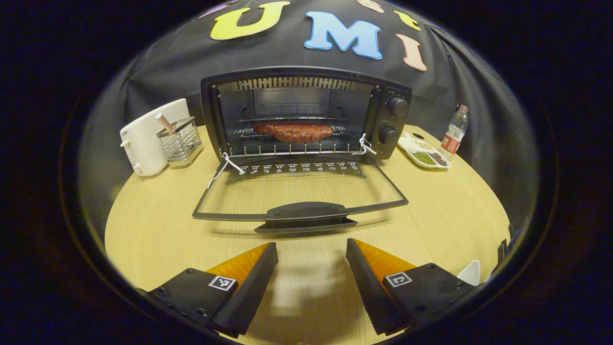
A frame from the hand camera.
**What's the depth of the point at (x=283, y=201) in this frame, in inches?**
8.9 in.

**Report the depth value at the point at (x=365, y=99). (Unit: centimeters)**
23.1 cm.

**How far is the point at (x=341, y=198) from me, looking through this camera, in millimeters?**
234 mm.

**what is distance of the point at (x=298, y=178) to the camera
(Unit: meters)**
0.271 m.

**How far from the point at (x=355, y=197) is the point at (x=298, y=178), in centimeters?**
10.5 cm.

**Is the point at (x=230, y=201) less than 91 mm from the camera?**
Nope.

